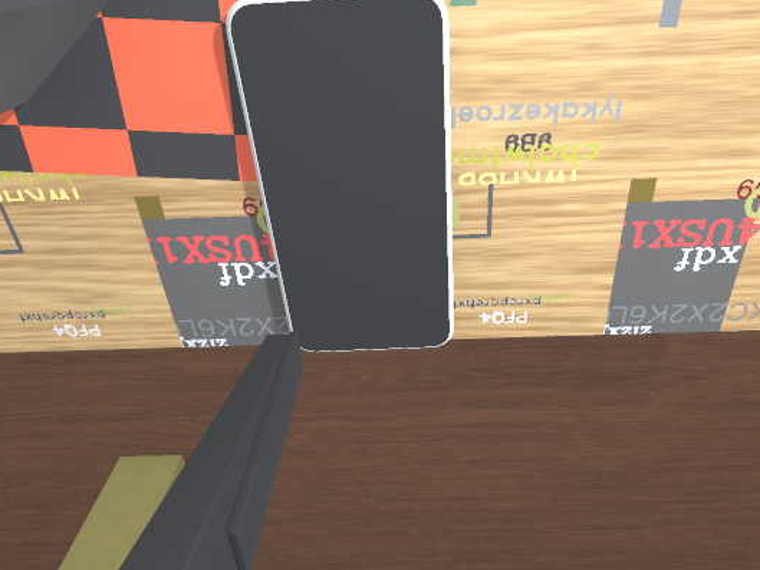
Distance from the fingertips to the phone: 0.11 meters.
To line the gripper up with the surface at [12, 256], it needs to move 0.19 meters to the left.
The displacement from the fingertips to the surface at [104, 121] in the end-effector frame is 0.14 meters to the left, 0.01 meters up and 0.11 meters forward.
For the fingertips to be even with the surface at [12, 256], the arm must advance 0.11 meters.
